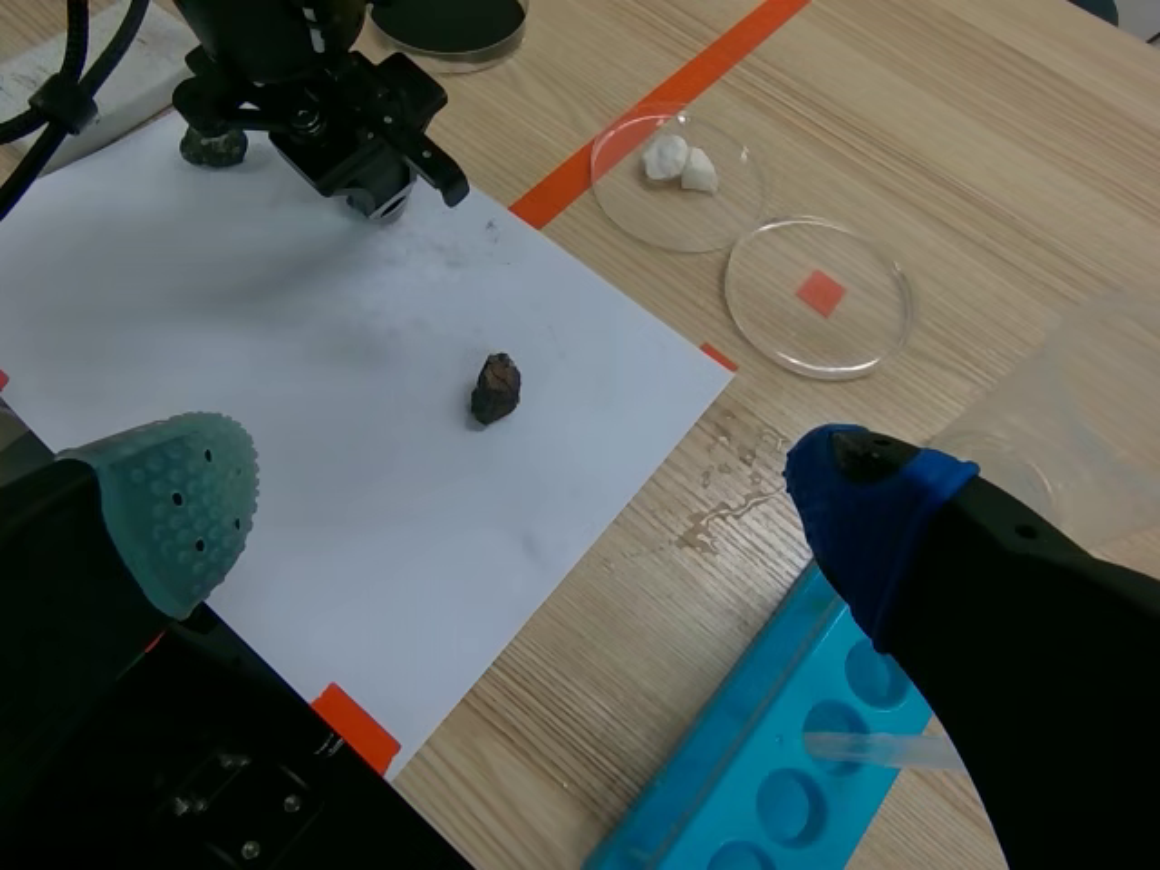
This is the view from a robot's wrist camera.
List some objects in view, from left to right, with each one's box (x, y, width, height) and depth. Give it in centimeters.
1. white paper sheet: [0, 118, 729, 656]; 29.8 cm
2. dark brown rock: [179, 127, 69, 42]; 33.0 cm
3. dark brown rock: [469, 353, 53, 73]; 28.4 cm
4. blue tube rack: [585, 564, 347, 306]; 23.4 cm
5. clear petri dish: [591, 107, 174, 145]; 35.4 cm
6. white stone: [642, 134, 47, 47]; 35.2 cm
7. white stone: [682, 147, 38, 47]; 35.4 cm
8. clear petri dish: [725, 216, 190, 165]; 34.3 cm
9. clear plastic beaker: [932, 295, 228, 252]; 22.8 cm

